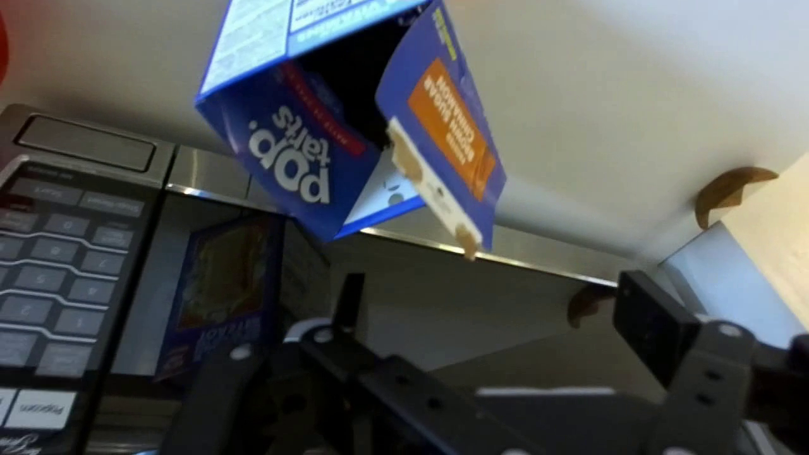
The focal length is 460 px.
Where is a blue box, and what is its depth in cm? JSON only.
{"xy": [338, 100], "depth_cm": 23.2}
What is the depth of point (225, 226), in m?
0.303
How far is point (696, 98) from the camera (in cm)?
35.7
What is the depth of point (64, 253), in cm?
23.4
